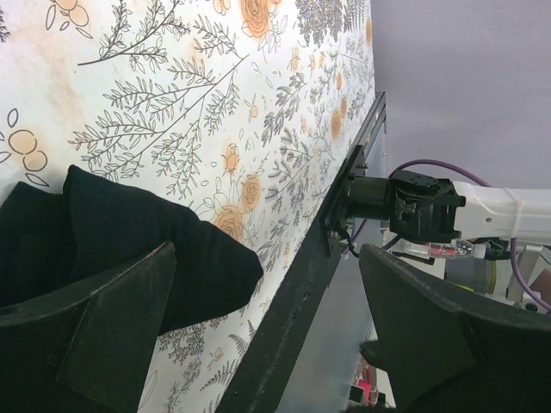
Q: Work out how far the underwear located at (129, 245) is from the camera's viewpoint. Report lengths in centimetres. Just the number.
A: 13.7
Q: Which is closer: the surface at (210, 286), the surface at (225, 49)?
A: surface at (210, 286)
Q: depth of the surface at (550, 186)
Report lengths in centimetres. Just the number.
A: 64.5
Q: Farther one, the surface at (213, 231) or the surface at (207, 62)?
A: surface at (207, 62)
